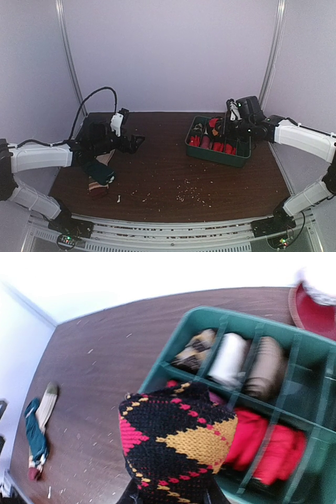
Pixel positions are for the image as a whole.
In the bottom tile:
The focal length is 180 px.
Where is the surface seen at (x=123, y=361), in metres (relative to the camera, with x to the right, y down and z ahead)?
(-0.111, -0.036, 0.415)

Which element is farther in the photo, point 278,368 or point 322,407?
point 278,368

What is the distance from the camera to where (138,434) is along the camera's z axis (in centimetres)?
6.7

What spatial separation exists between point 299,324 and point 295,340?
0.346 feet

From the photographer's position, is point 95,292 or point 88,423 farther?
point 95,292

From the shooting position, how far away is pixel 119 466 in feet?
1.005

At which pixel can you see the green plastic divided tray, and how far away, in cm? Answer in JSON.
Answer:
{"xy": [226, 316], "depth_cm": 26.5}

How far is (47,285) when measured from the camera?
49.0 cm

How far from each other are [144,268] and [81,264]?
0.649 feet

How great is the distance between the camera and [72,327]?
61.7 cm

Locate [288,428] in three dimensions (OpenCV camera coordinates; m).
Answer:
(0.158, 0.069, 0.196)

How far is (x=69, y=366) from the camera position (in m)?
0.502

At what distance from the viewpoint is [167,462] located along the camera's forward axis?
2.39 inches

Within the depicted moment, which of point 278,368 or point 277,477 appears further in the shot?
point 278,368

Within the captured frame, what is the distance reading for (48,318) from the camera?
27.07 inches

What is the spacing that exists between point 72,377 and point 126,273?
0.335 metres

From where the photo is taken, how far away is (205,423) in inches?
2.56

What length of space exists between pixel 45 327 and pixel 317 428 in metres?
1.005
